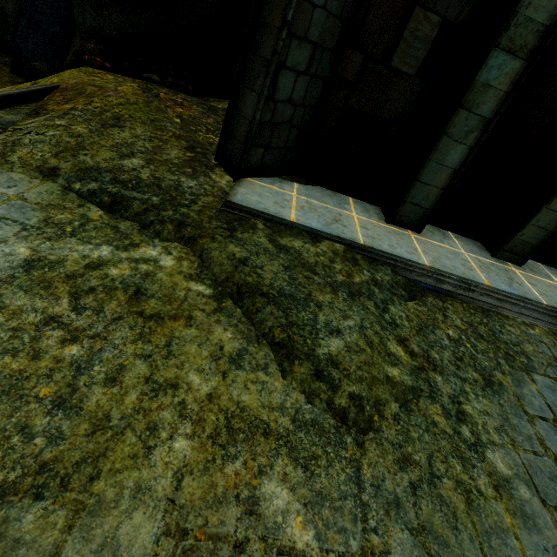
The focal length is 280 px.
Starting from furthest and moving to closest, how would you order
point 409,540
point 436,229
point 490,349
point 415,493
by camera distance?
point 436,229 > point 490,349 > point 415,493 > point 409,540

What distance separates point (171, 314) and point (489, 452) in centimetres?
322

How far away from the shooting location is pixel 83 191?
3.50 metres

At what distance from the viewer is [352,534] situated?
5.97 ft

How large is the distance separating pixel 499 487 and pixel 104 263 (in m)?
4.15

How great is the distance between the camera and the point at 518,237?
516 centimetres

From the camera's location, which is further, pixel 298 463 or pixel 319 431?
pixel 319 431

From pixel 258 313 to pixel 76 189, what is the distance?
2.84 metres

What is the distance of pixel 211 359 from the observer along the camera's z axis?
242cm

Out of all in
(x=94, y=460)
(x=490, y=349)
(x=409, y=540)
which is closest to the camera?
(x=94, y=460)

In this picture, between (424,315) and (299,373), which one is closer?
(299,373)

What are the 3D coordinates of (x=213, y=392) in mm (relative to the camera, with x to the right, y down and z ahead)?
(-515, 909, 2211)

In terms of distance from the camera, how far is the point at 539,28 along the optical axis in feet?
11.7

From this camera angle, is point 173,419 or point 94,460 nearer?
point 94,460

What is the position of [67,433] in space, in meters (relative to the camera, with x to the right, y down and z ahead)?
(-1.33, 0.98, 1.75)

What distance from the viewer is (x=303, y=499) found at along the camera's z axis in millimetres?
1883

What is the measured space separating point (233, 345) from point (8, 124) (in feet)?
16.2

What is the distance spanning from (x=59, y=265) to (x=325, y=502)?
119 inches

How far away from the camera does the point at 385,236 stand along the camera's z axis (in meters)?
4.66

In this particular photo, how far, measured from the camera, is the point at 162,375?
219 cm

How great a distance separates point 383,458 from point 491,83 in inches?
196

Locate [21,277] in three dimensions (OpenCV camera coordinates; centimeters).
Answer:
(-225, -1, 244)

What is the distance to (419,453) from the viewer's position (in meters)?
2.37
